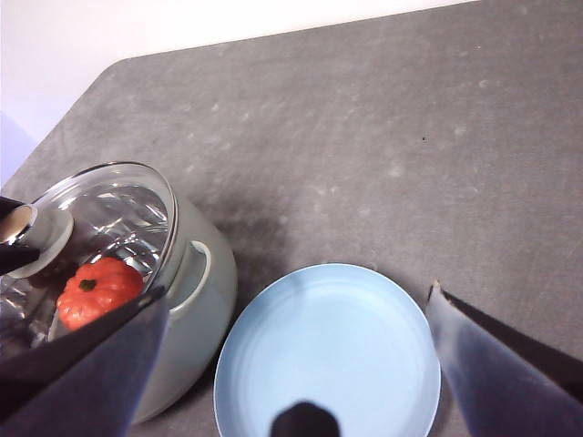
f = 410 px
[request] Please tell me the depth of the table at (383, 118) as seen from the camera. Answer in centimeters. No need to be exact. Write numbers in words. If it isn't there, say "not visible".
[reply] fifty-four centimetres
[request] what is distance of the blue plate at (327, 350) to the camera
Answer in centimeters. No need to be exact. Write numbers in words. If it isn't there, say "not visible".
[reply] thirty-eight centimetres
